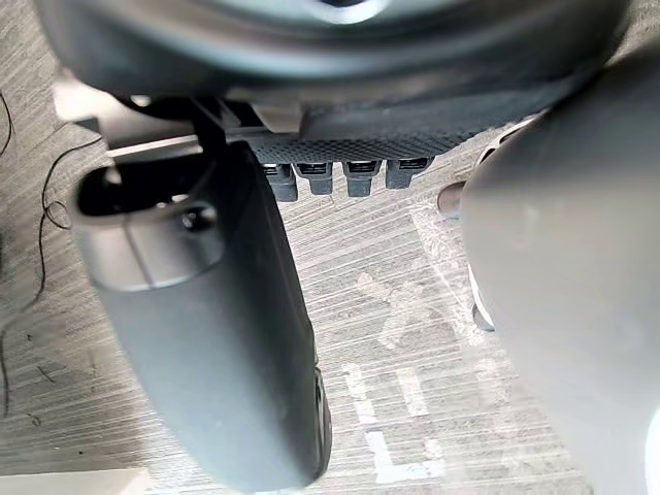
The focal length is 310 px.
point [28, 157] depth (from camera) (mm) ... 905
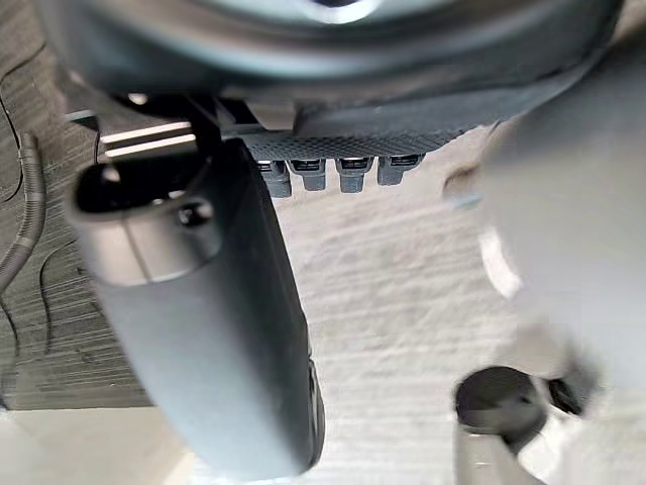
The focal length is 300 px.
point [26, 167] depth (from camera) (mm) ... 837
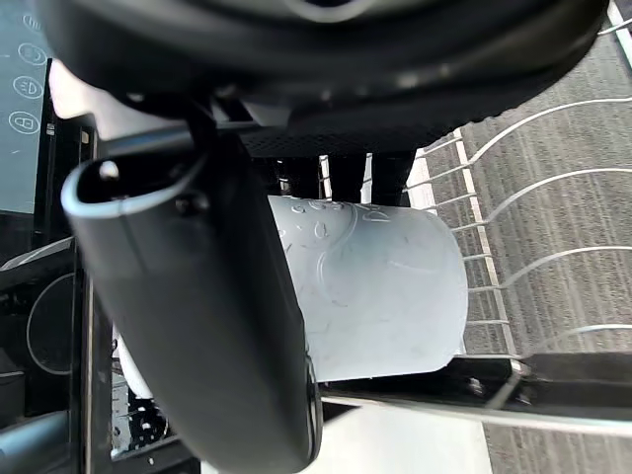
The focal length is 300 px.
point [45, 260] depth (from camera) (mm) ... 170
